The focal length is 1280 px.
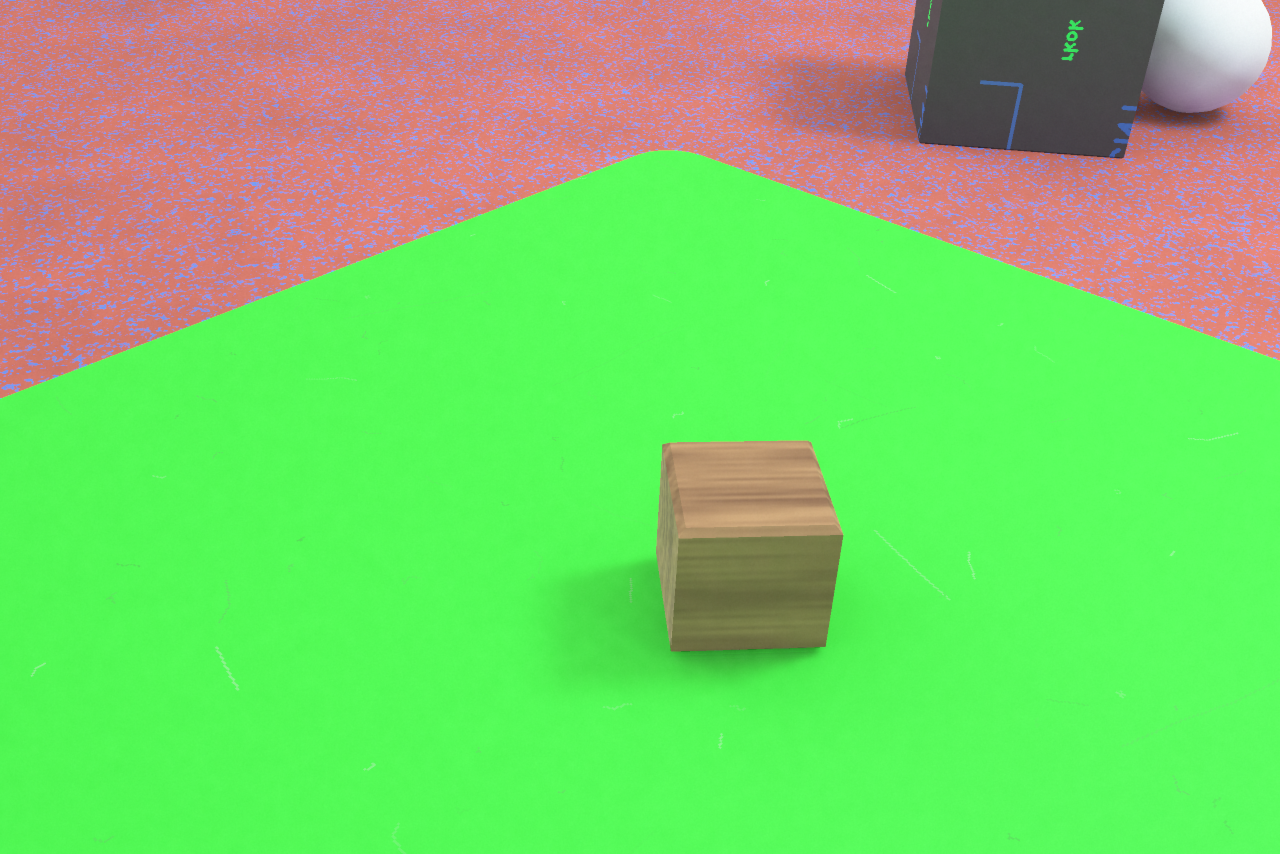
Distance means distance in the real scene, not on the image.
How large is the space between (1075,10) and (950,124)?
2.41 inches

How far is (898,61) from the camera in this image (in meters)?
0.609

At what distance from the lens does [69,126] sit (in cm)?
49.8

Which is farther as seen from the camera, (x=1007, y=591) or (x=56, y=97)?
(x=56, y=97)

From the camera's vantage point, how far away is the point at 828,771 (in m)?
0.239

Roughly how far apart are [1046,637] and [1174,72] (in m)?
0.354

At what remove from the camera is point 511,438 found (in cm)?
32.7

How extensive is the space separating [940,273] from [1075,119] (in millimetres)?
136

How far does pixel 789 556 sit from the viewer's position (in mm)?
251

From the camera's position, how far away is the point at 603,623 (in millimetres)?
271

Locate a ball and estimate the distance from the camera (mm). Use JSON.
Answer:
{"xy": [1207, 53], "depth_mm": 526}

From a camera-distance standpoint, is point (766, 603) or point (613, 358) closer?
point (766, 603)

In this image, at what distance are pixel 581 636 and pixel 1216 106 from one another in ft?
1.382

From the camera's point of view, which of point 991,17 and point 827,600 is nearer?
point 827,600

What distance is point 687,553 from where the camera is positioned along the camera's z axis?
0.815ft

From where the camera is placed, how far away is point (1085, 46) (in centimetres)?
49.0

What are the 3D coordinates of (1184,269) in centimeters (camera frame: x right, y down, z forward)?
(18.2, -5.3, 42.9)

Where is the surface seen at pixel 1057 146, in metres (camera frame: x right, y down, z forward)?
(0.167, -0.112, 0.512)
